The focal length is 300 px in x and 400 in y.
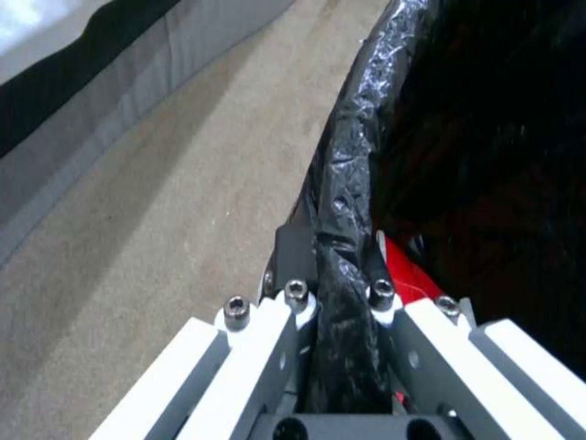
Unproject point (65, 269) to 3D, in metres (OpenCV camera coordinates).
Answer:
(-0.370, 0.062, 0.481)

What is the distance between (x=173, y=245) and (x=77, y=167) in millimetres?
211

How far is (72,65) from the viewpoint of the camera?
36.5cm

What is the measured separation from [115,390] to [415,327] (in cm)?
47.0

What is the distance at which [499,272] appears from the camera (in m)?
0.229

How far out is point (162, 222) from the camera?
0.554 meters

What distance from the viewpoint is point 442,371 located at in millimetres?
70

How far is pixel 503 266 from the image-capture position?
226 mm

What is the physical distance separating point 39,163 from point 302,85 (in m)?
0.599

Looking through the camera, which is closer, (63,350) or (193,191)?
(63,350)

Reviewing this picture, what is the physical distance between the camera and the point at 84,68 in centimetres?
39.1

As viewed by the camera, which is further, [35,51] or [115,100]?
[115,100]

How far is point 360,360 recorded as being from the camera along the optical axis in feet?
0.286

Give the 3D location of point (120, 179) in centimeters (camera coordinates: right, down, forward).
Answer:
(-33.6, -5.6, 57.8)

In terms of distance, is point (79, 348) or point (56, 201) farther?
point (56, 201)

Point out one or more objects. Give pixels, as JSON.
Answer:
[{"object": "trash bin", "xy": [354, 152]}, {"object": "red snack packet", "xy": [411, 278]}]

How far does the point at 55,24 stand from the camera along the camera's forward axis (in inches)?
11.23

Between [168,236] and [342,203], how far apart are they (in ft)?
1.648
